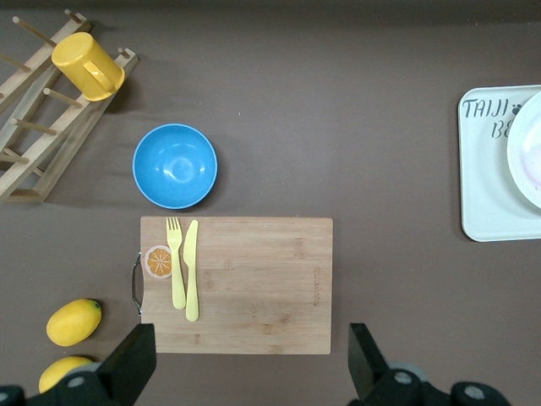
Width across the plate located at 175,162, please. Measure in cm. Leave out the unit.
13.2
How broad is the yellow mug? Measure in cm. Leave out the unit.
6.6
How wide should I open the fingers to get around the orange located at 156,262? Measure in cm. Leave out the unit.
4.9
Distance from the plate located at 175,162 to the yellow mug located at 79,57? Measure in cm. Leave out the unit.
19.8
